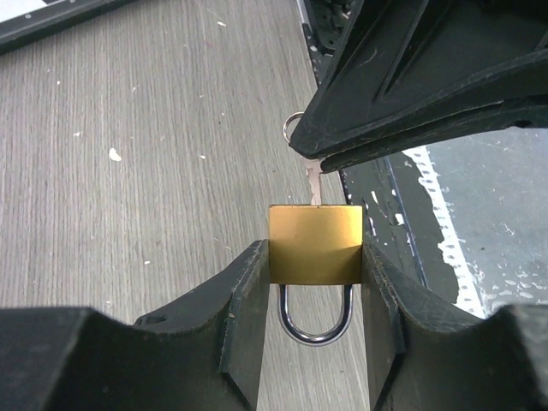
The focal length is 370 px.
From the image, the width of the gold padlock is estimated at 35 millimeters.
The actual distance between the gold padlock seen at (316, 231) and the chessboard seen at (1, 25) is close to 267 millimeters.
